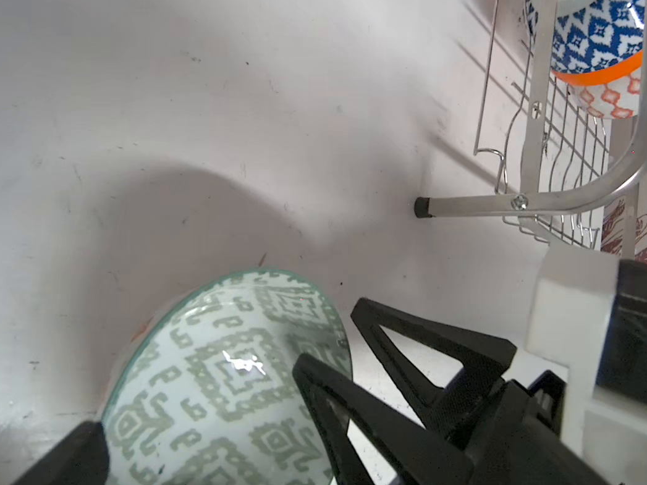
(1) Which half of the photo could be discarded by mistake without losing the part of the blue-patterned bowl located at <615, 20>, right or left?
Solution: left
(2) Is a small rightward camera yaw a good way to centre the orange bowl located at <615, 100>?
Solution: yes
